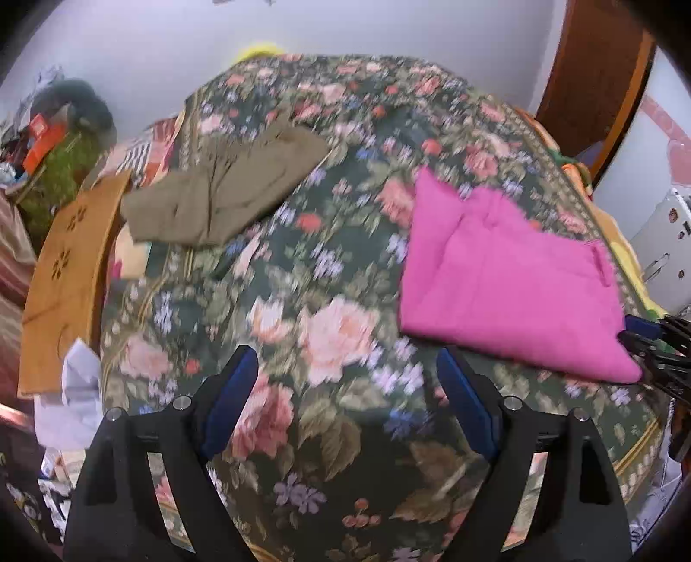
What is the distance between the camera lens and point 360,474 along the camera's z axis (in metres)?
0.110

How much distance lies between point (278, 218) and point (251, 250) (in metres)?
0.038

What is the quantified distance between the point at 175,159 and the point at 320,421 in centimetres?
49.3

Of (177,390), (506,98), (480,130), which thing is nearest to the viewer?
(177,390)

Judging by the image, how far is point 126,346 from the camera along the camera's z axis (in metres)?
0.195

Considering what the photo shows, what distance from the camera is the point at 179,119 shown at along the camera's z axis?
0.481 meters

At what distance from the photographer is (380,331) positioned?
160mm

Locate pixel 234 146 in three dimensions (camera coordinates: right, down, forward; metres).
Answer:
(-0.191, -0.223, 0.382)

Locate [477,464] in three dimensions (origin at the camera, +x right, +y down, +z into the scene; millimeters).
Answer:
(67, 95, 99)

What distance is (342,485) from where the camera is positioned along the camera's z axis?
108 mm

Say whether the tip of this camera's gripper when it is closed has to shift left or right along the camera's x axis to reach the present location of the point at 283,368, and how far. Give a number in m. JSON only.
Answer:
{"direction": "left", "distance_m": 0.041}

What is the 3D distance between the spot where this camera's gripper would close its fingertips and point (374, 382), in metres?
0.030

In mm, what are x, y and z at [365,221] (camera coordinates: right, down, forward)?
(16, -50, 229)

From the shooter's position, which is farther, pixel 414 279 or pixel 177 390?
pixel 177 390

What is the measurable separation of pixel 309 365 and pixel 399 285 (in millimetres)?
84

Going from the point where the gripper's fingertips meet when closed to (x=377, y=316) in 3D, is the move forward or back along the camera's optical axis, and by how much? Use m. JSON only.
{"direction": "forward", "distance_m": 0.037}

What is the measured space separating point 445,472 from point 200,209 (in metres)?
0.393

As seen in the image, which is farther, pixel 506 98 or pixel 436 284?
pixel 506 98

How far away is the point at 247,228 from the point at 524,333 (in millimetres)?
315

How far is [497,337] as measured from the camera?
0.140 metres

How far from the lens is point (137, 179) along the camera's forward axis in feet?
1.677

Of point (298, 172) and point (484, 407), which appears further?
point (298, 172)

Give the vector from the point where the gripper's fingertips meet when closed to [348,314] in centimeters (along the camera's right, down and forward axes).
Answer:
(0.1, -1.1, 4.1)

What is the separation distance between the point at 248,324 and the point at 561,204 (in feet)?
1.361

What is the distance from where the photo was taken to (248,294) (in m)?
0.195

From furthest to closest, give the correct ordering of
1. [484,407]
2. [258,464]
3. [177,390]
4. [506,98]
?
1. [506,98]
2. [177,390]
3. [258,464]
4. [484,407]

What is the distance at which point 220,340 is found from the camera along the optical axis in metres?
0.239
